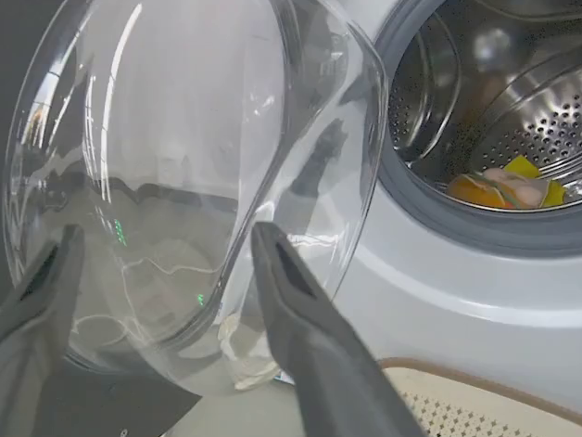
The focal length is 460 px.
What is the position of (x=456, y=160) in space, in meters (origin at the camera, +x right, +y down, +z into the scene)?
(0.296, -0.106, 0.932)

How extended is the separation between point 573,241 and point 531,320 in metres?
0.103

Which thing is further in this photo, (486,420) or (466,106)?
(466,106)

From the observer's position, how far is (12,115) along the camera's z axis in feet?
0.605

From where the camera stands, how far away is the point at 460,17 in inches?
31.99

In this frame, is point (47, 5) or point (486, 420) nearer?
point (47, 5)

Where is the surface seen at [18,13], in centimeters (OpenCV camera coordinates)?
(-11.8, -9.2, 17.6)

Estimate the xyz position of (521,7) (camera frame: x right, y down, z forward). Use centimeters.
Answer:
(35.1, -32.8, 79.1)

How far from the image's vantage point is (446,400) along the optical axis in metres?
0.648

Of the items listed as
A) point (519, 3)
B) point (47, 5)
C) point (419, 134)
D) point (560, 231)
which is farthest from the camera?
point (419, 134)

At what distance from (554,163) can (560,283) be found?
0.306 metres

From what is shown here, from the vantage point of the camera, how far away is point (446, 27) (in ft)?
2.697

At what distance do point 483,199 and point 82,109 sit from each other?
67.6 centimetres

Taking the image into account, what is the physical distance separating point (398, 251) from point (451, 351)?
5.72 inches

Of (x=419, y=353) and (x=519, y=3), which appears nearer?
(x=419, y=353)

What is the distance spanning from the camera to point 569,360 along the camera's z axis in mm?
602

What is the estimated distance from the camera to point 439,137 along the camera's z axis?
36.21 inches

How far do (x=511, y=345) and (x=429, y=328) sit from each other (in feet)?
0.289

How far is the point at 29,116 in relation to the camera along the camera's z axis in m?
0.190

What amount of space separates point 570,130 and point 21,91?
0.866m

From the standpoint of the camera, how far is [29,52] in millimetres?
186

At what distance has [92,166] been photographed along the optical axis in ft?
0.659

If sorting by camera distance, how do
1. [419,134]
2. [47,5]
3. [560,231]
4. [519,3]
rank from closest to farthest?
[47,5] < [560,231] < [519,3] < [419,134]
